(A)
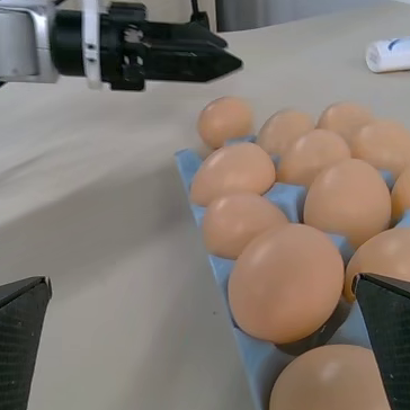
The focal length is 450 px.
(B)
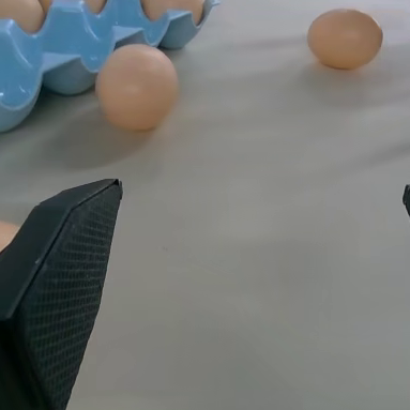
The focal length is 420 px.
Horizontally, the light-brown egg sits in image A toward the right.
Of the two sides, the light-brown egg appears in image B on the left.
